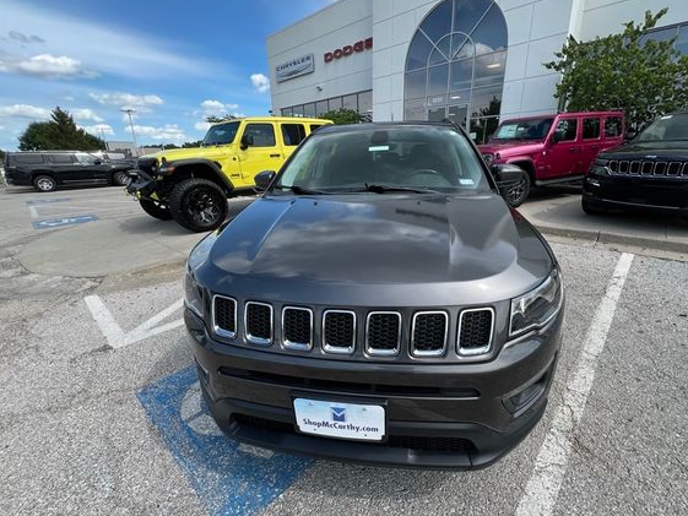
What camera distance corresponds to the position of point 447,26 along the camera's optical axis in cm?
1551

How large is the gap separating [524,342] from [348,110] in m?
22.1

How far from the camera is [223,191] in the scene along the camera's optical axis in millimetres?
6426

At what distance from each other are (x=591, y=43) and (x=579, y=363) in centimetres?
1255

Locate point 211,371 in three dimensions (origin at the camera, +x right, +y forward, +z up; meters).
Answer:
(-0.54, 1.44, -0.47)

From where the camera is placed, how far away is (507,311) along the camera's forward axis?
1.24 m

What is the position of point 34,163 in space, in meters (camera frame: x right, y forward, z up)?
(-13.68, 15.90, 4.18)

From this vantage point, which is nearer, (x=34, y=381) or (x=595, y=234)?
(x=34, y=381)

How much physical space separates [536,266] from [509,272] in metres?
0.19

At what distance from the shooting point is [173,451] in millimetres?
1823

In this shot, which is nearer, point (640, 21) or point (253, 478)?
point (253, 478)

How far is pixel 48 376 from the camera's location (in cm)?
251

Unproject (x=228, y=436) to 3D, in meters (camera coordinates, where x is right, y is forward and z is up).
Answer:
(-0.49, 1.49, -0.76)

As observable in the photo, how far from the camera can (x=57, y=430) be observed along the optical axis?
2.00m

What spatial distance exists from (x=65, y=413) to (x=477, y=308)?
2.45 m

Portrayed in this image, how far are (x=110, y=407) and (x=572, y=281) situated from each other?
4.17m

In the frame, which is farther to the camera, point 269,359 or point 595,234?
point 595,234

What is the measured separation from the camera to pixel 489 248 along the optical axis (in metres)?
1.46

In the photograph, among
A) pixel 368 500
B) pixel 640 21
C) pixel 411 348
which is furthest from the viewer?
pixel 640 21

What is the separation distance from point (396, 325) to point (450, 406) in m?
0.34

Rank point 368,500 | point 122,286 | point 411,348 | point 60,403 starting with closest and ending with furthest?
point 411,348, point 368,500, point 60,403, point 122,286

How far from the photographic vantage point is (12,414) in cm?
216

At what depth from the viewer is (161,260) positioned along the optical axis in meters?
4.86
